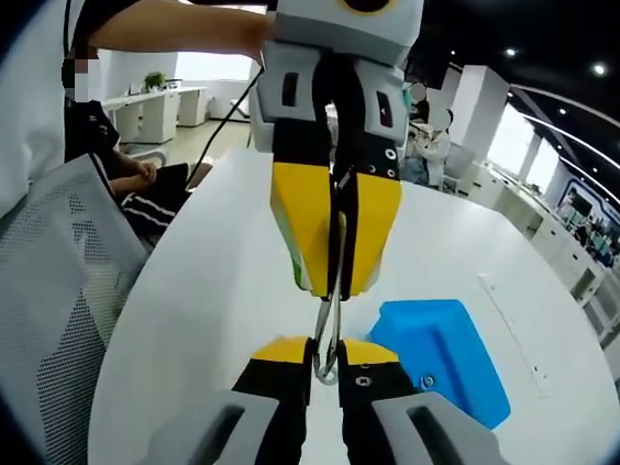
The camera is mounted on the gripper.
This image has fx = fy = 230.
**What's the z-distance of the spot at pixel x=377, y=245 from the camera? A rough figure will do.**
Approx. 85 millimetres.

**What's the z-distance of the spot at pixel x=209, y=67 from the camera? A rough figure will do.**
Approx. 3265 millimetres.

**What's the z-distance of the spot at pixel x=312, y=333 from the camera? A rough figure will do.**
Approx. 234 millimetres.

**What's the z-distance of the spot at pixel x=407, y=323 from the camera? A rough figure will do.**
Approx. 243 millimetres.

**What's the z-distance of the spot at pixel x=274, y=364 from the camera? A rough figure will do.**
Approx. 78 millimetres.

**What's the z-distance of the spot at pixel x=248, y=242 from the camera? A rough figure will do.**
Approx. 331 millimetres.

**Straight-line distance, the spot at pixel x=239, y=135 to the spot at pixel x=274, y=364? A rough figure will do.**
Approx. 3796 millimetres.

